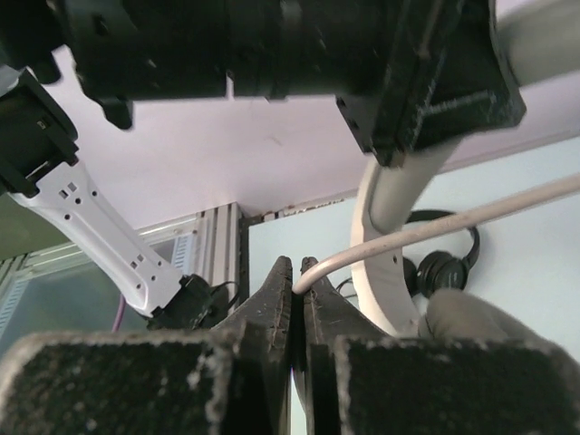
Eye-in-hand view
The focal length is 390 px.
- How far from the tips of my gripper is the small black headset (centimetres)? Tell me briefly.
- The distance separating the small black headset from the fingertips is 39.9 cm.
